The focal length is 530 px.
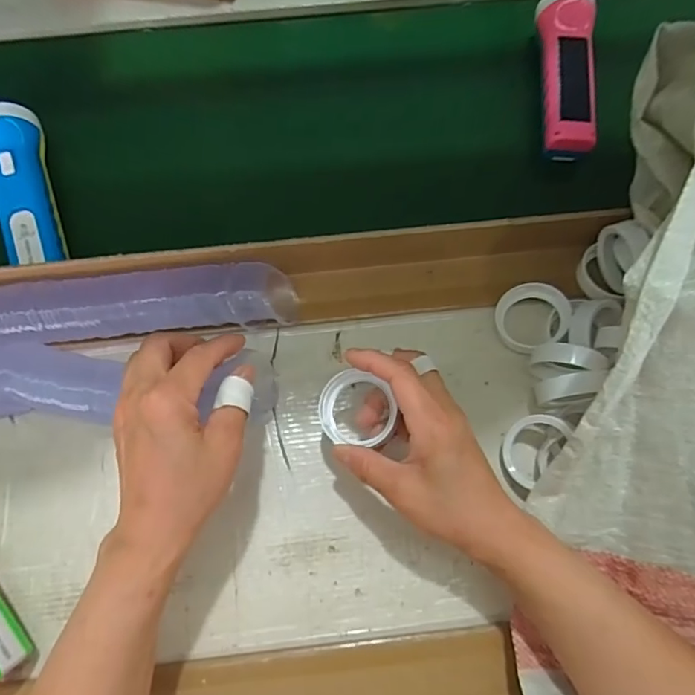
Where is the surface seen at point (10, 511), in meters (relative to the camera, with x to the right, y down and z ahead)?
(-0.246, 0.120, 0.368)

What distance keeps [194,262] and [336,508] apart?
21.1 cm

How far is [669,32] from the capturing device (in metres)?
0.362

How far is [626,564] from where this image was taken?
317mm

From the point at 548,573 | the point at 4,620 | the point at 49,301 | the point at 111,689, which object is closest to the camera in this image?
the point at 111,689

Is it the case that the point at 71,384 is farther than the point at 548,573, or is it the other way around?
the point at 71,384

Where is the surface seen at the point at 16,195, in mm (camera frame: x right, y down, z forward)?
(-275, -126, 432)

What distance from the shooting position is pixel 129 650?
0.254 metres

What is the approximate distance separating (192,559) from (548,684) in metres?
0.241

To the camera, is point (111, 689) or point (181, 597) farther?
point (181, 597)

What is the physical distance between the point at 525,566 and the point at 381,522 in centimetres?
11.4

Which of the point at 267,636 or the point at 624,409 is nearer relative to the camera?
the point at 624,409

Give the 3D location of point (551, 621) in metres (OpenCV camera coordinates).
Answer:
(0.114, 0.153, 0.291)

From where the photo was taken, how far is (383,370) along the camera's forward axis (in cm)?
31.6

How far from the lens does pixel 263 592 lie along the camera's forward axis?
359mm

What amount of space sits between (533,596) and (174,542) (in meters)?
0.198

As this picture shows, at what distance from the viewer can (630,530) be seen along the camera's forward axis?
31.3 cm

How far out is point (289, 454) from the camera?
1.277 ft

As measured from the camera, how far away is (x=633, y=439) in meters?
0.309

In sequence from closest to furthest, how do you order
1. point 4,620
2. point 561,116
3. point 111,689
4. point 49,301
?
point 111,689 < point 4,620 < point 49,301 < point 561,116

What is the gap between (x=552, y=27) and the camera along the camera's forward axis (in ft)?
1.693

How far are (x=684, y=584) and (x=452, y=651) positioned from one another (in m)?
0.147

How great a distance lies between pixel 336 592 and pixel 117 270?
0.281m
